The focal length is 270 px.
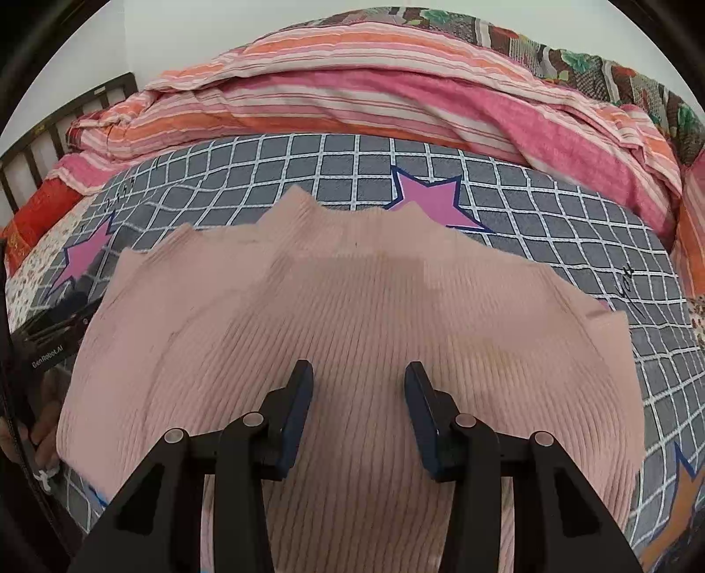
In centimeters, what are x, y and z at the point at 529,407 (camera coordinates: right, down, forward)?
(8.3, 5.1, 10.4)

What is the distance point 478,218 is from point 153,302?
29.9 centimetres

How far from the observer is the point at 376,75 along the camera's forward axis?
10.74 inches

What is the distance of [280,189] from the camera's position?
0.926ft

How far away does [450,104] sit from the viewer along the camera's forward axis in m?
0.27

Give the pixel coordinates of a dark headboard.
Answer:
(56,139)

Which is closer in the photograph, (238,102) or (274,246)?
(274,246)

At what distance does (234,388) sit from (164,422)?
42mm

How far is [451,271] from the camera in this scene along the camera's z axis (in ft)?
0.59

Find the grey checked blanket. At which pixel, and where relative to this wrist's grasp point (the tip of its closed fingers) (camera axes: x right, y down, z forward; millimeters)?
(551, 221), offset (221, -128, 115)

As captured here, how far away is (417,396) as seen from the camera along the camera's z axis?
0.323ft

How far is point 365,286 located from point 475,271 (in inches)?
3.21

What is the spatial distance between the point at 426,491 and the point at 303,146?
0.35 metres

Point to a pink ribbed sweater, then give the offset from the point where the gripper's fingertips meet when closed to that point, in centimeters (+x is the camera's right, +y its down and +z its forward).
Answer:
(352,309), offset (-0.4, -3.2, 2.6)

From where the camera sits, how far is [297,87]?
301mm

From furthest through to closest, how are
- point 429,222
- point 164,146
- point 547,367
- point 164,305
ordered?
1. point 164,146
2. point 429,222
3. point 164,305
4. point 547,367

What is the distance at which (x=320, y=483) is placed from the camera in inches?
3.36

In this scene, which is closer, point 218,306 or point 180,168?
point 218,306

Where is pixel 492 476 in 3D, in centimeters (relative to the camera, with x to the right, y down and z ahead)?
(3.5, 4.5, 5.3)

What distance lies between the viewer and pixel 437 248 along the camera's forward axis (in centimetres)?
20.1
